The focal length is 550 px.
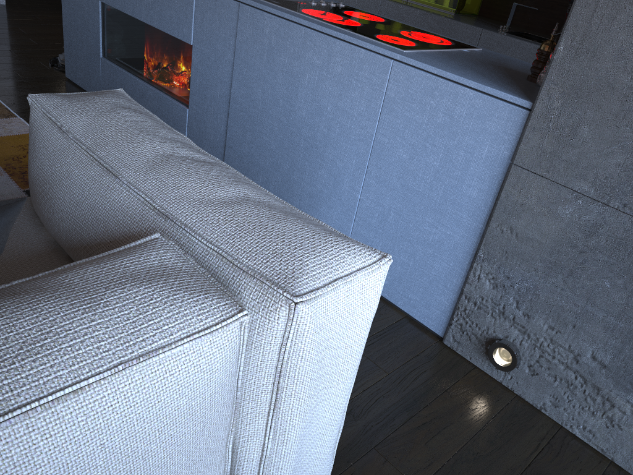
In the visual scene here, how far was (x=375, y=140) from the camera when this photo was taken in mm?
1869

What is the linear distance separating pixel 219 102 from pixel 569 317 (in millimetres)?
1673

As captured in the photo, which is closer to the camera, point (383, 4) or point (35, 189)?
point (35, 189)

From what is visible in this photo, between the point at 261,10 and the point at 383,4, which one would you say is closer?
the point at 261,10

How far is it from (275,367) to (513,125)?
1.00 meters

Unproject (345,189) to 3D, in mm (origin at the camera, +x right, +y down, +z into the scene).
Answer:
(106, -190, 2025)

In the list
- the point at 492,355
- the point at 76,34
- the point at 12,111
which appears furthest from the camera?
the point at 76,34

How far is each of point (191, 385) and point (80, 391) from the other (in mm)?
163

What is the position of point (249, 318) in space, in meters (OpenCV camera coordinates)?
(-0.10, 0.12, 0.82)

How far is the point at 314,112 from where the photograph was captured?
2039mm

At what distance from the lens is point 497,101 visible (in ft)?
5.03

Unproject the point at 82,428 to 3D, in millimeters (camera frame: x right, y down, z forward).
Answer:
(-284, 228, 665)

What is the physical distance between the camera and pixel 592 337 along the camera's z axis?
1497 millimetres

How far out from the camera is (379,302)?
202cm

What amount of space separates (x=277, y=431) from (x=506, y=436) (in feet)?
2.78

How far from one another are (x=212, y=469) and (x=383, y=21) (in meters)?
1.90

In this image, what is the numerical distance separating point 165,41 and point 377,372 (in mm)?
1894

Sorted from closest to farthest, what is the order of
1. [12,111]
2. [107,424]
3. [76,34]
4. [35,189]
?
1. [107,424]
2. [35,189]
3. [12,111]
4. [76,34]

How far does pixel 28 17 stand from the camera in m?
4.68

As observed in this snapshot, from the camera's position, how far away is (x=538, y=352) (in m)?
1.62

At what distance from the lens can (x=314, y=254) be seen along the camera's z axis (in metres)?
0.95

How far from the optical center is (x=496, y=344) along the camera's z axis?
1.69 meters

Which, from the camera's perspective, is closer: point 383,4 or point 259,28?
point 259,28
